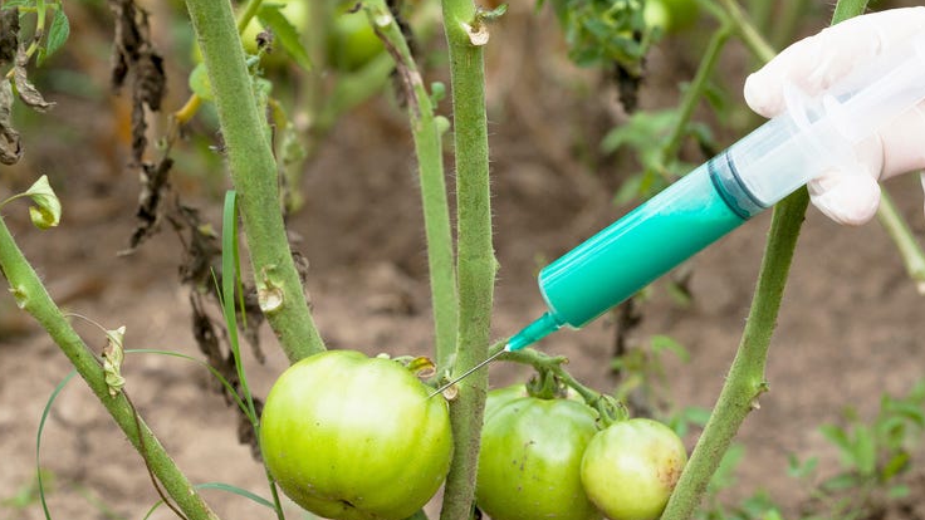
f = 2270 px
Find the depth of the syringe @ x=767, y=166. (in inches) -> 24.3 inches or so.
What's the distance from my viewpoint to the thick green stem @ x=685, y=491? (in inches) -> Its depth is about 25.7 inches.
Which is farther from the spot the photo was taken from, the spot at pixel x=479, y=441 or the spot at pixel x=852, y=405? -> I'd go with the spot at pixel x=852, y=405.
